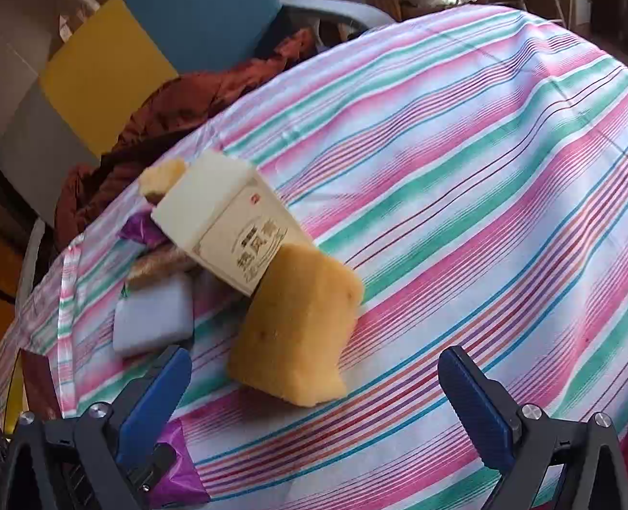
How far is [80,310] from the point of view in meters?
0.305

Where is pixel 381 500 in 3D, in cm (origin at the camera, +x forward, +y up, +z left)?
(12.0, -13.6, -3.7)

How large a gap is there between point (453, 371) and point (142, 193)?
0.292 metres

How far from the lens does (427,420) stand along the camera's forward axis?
0.136 metres

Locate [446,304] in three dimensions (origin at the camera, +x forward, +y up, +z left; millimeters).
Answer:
(163, -29, -79)

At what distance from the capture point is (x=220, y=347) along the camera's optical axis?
0.207 metres

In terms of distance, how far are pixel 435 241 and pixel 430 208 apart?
0.027 metres

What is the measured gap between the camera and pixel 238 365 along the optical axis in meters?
0.147

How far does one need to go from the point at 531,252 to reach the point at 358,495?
0.589 ft

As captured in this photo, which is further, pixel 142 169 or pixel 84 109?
pixel 84 109

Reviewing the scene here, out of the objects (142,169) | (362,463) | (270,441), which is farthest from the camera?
(142,169)

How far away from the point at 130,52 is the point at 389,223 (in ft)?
2.982

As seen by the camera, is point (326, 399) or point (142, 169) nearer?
point (326, 399)

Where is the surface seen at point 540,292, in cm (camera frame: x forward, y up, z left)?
(13.7, -2.1, -13.3)

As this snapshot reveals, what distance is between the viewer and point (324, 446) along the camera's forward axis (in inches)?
5.84

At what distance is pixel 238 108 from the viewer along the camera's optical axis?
362 millimetres

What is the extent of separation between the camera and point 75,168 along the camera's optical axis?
1.665ft

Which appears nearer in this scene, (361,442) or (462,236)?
(361,442)

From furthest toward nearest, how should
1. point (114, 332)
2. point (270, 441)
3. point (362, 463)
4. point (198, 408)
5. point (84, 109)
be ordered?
point (84, 109) → point (114, 332) → point (198, 408) → point (270, 441) → point (362, 463)

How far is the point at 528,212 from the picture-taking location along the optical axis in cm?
16.3

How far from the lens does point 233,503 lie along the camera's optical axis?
144 millimetres

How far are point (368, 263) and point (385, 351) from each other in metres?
0.060

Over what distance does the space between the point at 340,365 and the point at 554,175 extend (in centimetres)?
20.2
